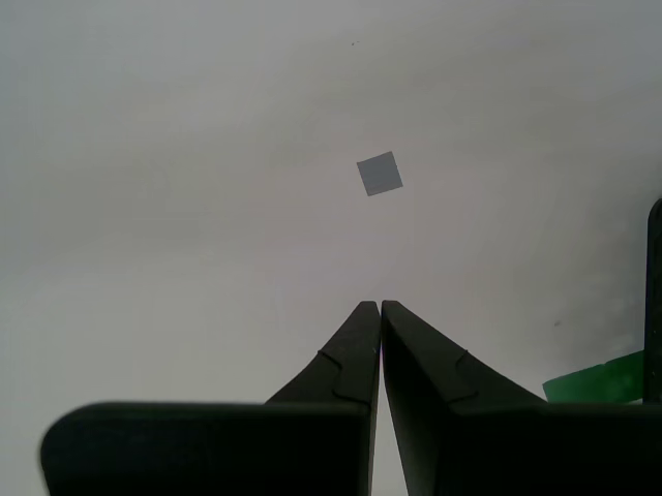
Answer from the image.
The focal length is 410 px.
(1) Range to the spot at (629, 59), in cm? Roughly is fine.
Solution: 26 cm
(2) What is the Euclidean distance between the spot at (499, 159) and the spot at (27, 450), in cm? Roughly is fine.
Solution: 33 cm
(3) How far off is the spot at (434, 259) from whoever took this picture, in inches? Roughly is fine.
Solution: 10 in
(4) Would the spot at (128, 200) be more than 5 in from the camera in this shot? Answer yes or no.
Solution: Yes
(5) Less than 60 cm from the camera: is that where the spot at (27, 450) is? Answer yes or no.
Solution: Yes
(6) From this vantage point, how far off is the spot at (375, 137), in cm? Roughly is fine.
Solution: 26 cm
